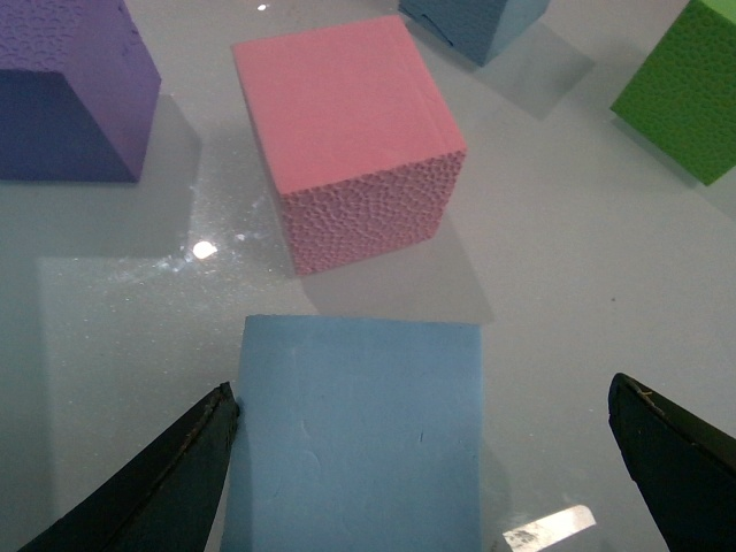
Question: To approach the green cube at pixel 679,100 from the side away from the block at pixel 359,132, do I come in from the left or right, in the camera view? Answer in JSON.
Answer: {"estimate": "right"}

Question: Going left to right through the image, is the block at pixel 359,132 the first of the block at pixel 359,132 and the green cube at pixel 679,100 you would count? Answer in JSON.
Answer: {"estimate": "yes"}

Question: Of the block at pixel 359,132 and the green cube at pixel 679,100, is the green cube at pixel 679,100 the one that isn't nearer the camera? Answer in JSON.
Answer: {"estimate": "yes"}

